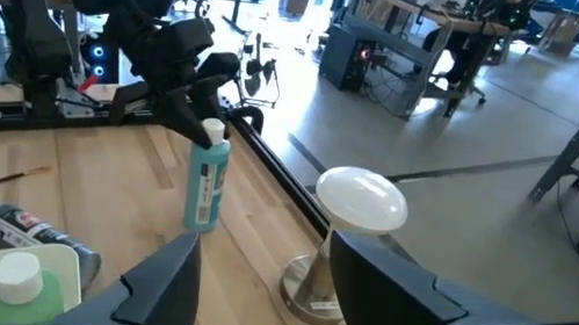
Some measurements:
As a diptych made by cutting this image in two, which panel omits the white cap at pixel (16, 275), right or left?
Right
Suppose a robot drags the white cap at pixel (16, 275) a little to the left. Relative to the image, is that away from the centre or toward the centre?
Away from the centre
To keep clear of the green bottle at pixel (22, 300), should the operator jog the gripper to the right or left, as seen in the camera image?
Right
